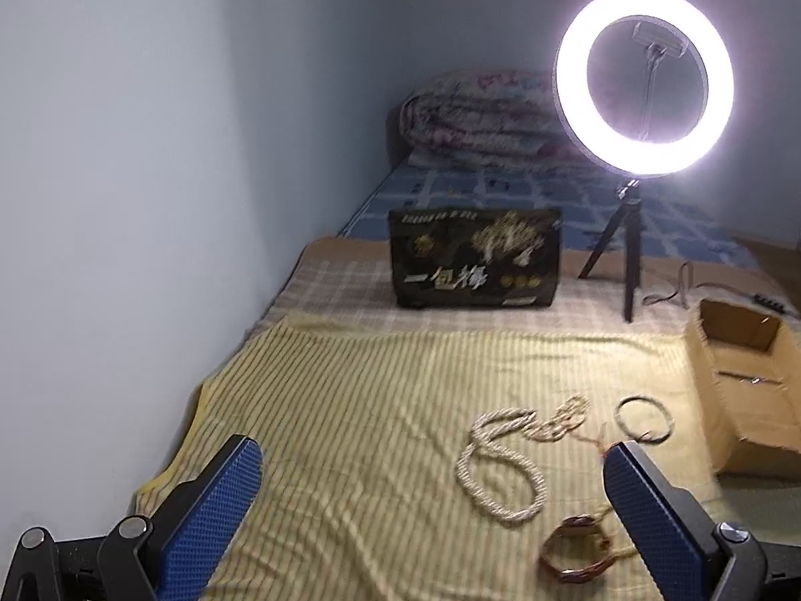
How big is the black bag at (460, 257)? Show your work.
Actual span ≈ 23.8 cm
Opposite edges: (391, 258), (559, 256)
Apparent span = √((559 - 391)² + (258 - 256)²) = 168 px
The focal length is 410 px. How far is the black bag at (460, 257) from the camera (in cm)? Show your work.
Depth = focal length · actual span / apparent span = 410 · 23.8 / 168 = 58.1 cm
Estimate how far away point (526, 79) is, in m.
1.104
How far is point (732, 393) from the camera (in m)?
0.421
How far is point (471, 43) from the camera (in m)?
1.335
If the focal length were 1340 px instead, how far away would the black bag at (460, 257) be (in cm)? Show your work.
Depth = focal length · actual span / apparent span = 1340 · 23.8 / 168 = 189.8 cm
